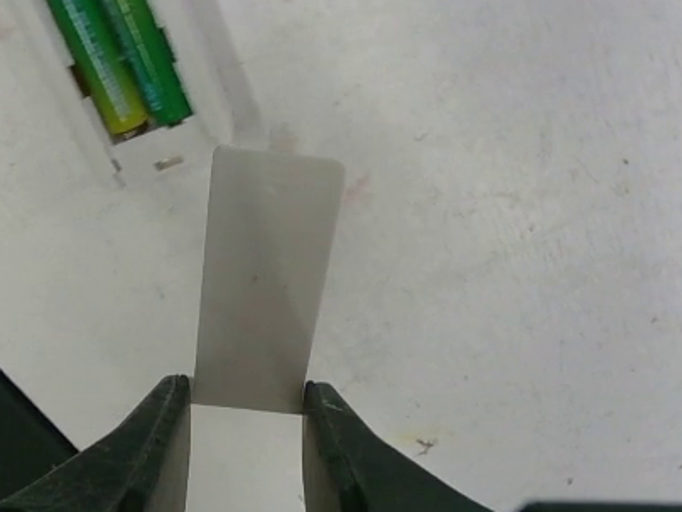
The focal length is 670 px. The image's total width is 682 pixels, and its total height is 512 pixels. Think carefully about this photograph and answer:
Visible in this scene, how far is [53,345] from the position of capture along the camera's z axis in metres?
0.20

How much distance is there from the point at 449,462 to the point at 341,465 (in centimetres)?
16.3

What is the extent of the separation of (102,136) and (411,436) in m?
0.15

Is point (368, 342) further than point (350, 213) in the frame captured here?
Yes

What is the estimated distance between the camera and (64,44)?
0.471 ft

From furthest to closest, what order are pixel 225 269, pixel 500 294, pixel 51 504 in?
pixel 500 294 > pixel 225 269 > pixel 51 504

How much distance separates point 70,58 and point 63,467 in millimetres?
96

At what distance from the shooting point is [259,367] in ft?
0.45

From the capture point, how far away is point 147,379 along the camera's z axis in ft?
0.69

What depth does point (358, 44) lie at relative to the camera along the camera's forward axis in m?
0.17

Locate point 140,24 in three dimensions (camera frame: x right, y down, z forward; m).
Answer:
(-0.044, -0.050, 0.145)

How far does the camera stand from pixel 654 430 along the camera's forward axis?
0.814 feet

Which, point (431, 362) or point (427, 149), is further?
point (431, 362)

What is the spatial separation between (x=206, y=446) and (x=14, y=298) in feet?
0.27

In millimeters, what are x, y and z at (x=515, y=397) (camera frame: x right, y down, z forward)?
(59, 49, 233)

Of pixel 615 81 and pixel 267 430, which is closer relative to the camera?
pixel 615 81

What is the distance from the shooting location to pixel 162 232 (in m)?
0.19

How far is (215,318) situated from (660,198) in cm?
14.2

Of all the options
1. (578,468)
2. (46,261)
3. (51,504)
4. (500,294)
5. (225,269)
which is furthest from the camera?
(578,468)

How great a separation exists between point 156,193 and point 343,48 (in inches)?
2.48

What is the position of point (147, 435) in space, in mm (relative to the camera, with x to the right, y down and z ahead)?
(-30, 28, 101)

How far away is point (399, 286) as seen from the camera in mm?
207

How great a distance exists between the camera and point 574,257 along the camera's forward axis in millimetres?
211
